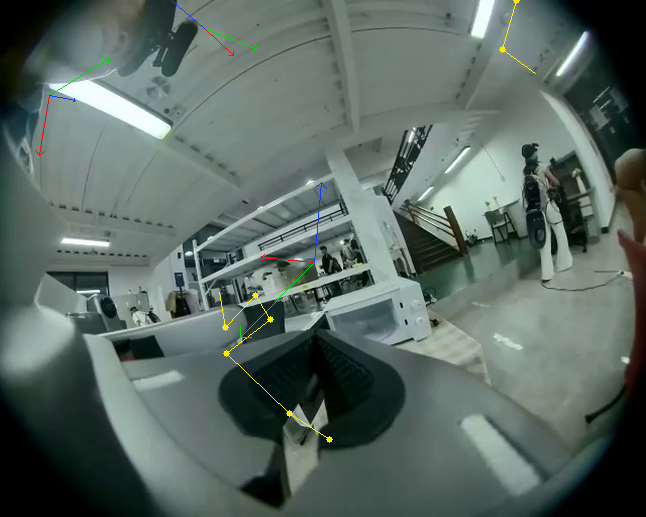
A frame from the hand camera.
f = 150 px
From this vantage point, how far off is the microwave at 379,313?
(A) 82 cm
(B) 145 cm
A
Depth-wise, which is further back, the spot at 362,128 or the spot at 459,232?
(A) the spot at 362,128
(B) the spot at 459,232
B
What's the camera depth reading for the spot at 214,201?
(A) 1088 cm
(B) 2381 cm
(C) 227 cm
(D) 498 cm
C
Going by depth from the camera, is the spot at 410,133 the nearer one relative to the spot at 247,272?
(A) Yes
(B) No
B
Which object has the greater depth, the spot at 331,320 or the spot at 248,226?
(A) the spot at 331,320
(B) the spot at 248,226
B
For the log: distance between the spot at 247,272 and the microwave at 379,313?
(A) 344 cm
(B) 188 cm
B
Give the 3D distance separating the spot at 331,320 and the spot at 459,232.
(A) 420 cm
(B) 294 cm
A
